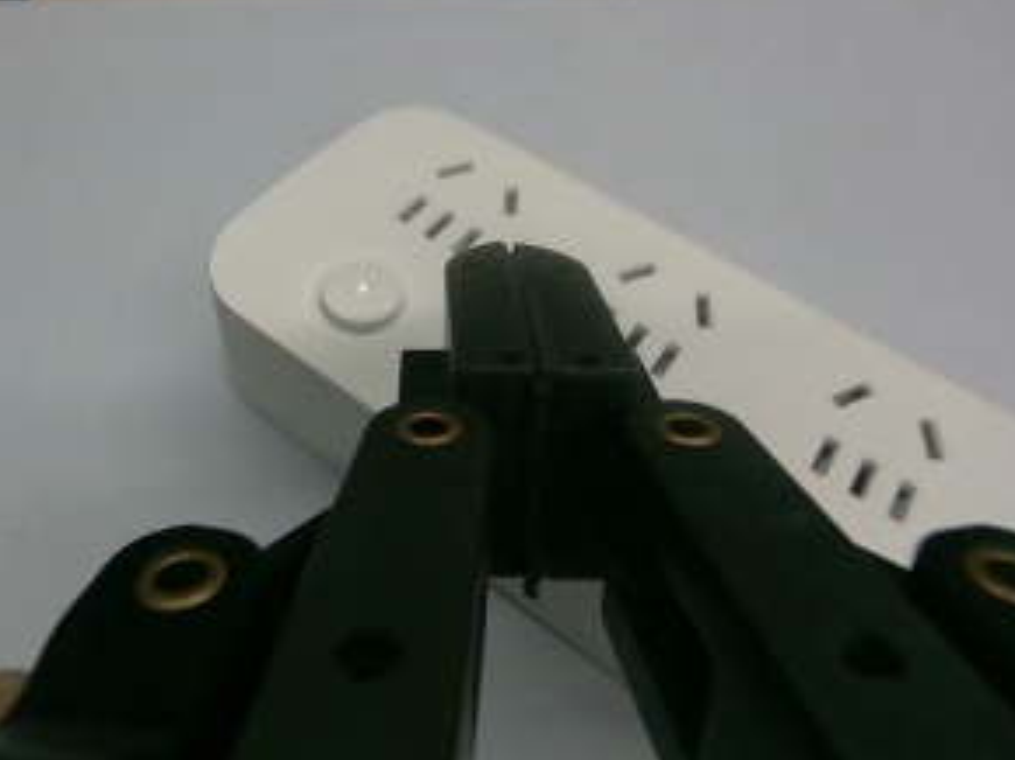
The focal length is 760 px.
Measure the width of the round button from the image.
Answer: 1.4 cm or so.
